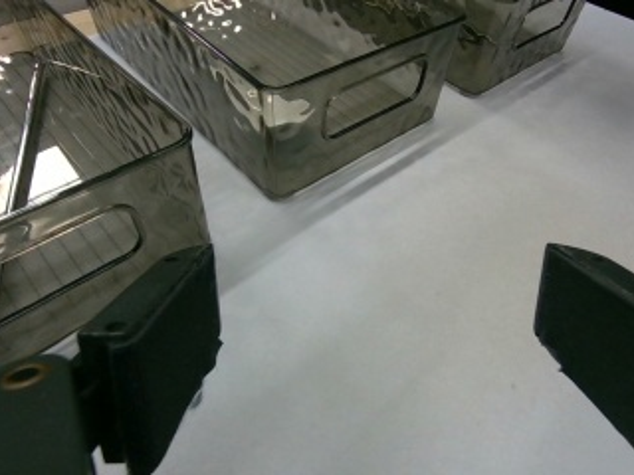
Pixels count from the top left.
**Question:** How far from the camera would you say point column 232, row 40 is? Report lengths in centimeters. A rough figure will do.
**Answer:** roughly 38 centimeters

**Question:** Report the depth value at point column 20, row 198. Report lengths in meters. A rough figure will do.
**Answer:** roughly 0.25 meters

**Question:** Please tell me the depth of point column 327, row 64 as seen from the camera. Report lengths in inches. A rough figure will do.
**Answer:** roughly 14 inches

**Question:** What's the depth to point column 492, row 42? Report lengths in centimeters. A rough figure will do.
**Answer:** roughly 31 centimeters

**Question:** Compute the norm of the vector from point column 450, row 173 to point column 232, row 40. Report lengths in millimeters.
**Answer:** roughly 226 millimeters

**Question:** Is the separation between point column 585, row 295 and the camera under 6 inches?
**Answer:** yes

